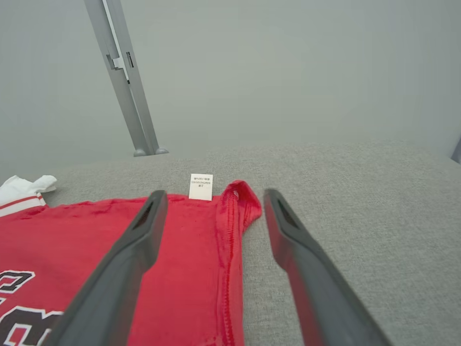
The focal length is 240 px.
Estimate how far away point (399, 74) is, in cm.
60.2
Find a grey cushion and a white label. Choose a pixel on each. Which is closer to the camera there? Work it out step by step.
Grey cushion: pixel (413, 224), depth ≈ 22.9 cm
White label: pixel (200, 187), depth ≈ 28.2 cm
Comparison: 22.9 < 28.2
Closer to the camera: grey cushion
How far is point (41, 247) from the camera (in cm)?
25.4
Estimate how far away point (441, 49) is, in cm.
56.5
